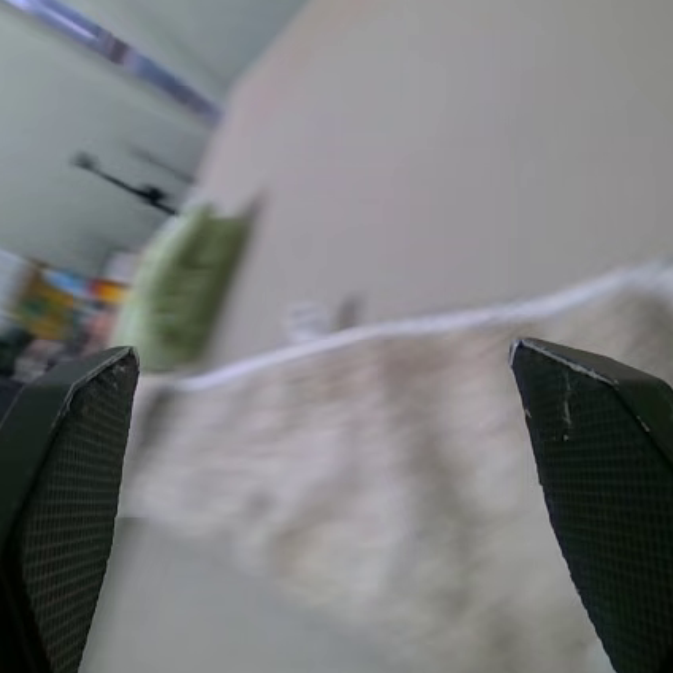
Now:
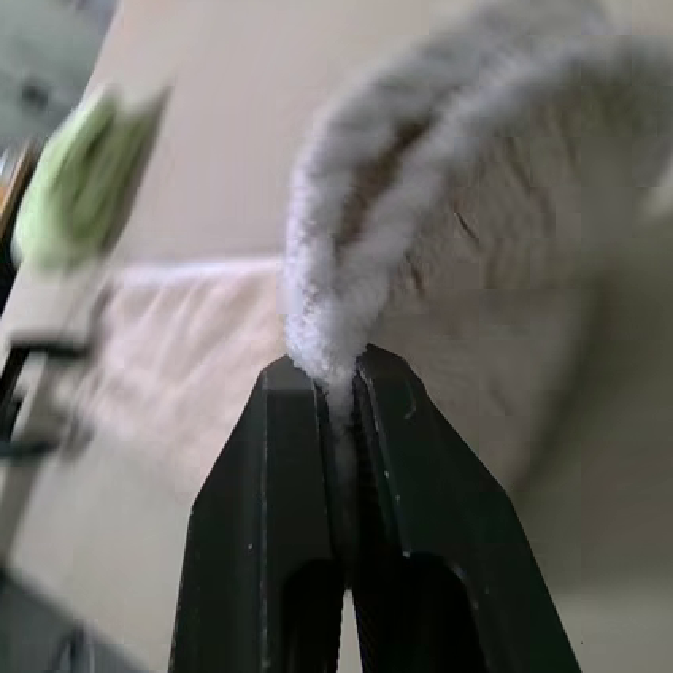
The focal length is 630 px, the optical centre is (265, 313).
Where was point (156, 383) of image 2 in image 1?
[233, 515]
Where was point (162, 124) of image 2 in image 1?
[255, 230]
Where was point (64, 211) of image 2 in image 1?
[156, 318]
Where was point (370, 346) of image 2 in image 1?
on the gripper
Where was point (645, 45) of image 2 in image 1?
moved
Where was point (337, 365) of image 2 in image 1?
moved
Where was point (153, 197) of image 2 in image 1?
[243, 305]
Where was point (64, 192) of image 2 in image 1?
[157, 300]
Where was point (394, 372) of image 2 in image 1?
on the gripper
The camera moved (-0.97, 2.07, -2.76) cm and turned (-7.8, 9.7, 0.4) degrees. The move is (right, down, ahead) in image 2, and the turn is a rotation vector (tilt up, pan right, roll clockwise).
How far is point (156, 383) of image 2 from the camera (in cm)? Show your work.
Match in image 1: (233, 515)
Lens distortion: small
Corrected for the turn = (233, 515) rotated by (7.8, -9.7, -0.4) degrees = (128, 428)
Shift in y = 428 - 383 = 45 px
Pixels from centre = 428 - 313 = 115 px
Depth = (focal length * move down - pixels from centre * move ahead) / shift = (630 * 2.07 - 115 * (-2.76)) / 45 = (1304.1 - (-317.4)) / 45 = 1621.5 / 45 = 36.0 cm
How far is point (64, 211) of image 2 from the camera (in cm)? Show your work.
Match in image 1: (156, 318)
Lens distortion: small
Corrected for the turn = (156, 318) rotated by (7.8, -9.7, -0.4) degrees = (40, 231)
Shift in x = 40 - 64 = -24 px
Pixels from centre = 40 - 265 = -225 px
Depth = (focal length * move right - pixels from centre * move ahead) / shift = (630 * (-0.97) - (-225) * (-2.76)) / (-24) = (-611.1 - 621) / (-24) = -1232.1 / (-24) = 51.3 cm
